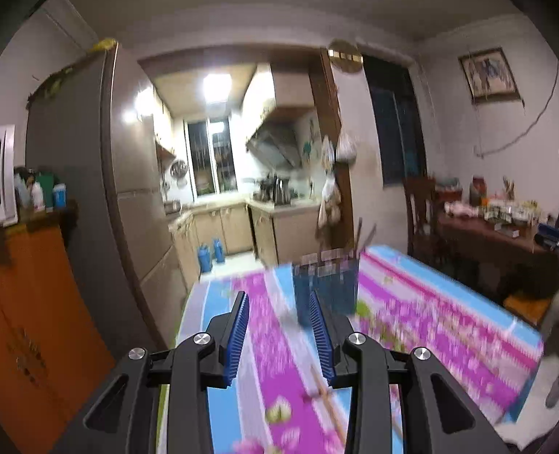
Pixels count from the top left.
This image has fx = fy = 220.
Along the camera's viewing axis, the wooden chopstick near (325, 397) is twenty-eight centimetres out.
Between the point at (231, 394) and the wooden chopstick near (325, 397), the distance is sixteen centimetres.
From the viewpoint of this photo, the point at (149, 221) is ninety-six centimetres away.
From the lens, the point at (331, 194) is about one hundred seventy-three centimetres away.
Looking at the point at (464, 298) and the point at (453, 159), what sits nearer the lens is the point at (464, 298).
The point at (387, 148) is at a depth of one hundred eighty-one centimetres.
